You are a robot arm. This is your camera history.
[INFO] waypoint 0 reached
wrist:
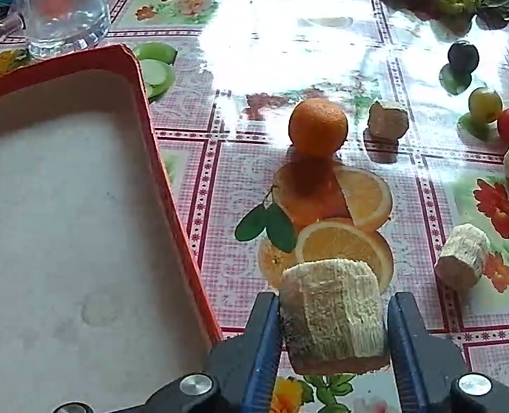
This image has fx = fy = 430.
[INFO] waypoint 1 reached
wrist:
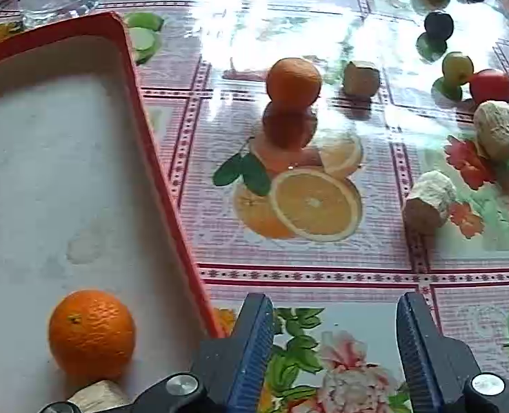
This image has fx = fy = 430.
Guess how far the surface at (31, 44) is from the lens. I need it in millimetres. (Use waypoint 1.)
265 millimeters.
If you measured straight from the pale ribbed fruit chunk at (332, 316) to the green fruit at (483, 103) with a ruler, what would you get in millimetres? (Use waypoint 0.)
226 millimeters.
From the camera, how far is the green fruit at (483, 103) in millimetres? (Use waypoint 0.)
255 millimeters.
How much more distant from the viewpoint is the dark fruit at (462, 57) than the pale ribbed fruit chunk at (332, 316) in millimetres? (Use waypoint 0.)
190 millimeters.
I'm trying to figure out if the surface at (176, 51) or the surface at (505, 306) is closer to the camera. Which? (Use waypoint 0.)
The surface at (505, 306).
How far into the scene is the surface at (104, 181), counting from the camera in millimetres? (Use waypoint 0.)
229 millimeters.
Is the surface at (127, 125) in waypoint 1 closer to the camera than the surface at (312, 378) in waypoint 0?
No.
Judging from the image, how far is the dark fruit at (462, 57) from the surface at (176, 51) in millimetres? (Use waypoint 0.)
228 millimeters.
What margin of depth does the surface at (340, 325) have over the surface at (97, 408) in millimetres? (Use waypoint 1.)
50 millimeters.
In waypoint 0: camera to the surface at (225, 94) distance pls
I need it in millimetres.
280 millimeters.
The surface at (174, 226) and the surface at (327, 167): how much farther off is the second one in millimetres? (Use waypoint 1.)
51 millimeters.
